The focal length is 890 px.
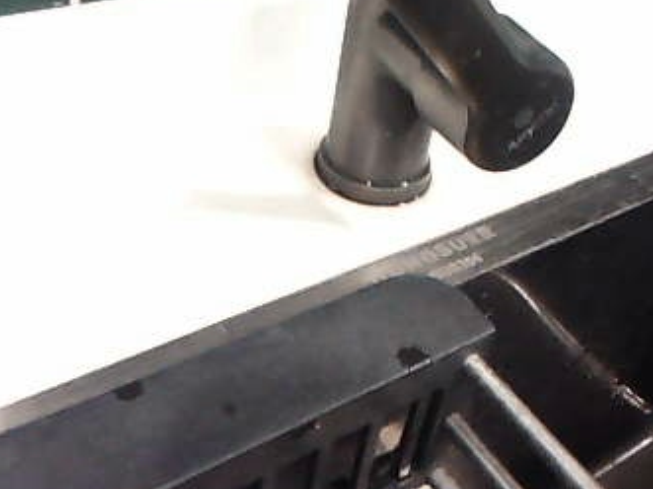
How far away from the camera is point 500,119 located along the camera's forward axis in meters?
0.27

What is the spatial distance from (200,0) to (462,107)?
137 millimetres

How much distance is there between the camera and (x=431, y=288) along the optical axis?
0.31 meters

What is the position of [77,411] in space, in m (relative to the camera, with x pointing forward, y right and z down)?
(0.257, -0.068, 0.046)

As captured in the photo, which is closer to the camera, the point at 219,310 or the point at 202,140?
the point at 219,310

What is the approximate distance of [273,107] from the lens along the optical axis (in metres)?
0.39

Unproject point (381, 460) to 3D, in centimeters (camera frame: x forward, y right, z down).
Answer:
(31.1, 1.9, 7.3)

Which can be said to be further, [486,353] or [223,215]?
[223,215]

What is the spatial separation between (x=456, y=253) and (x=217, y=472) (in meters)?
0.12

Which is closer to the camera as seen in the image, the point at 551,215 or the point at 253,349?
the point at 253,349

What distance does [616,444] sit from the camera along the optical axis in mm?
519

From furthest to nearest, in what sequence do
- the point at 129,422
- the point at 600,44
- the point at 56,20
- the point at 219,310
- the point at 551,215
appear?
the point at 600,44 → the point at 551,215 → the point at 56,20 → the point at 219,310 → the point at 129,422

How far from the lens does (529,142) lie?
0.28 meters

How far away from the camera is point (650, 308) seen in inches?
17.11

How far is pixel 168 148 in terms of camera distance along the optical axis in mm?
362

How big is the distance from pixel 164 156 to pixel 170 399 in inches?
4.93

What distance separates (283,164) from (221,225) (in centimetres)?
4.5

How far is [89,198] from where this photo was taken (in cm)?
33.6

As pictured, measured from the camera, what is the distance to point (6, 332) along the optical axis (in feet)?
0.94

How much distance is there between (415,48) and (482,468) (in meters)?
0.14

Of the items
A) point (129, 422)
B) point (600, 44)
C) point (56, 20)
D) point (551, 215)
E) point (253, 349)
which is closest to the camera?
point (129, 422)

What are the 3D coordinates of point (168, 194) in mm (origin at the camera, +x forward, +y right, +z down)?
(342, -60, -19)

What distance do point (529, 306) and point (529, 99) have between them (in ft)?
0.38
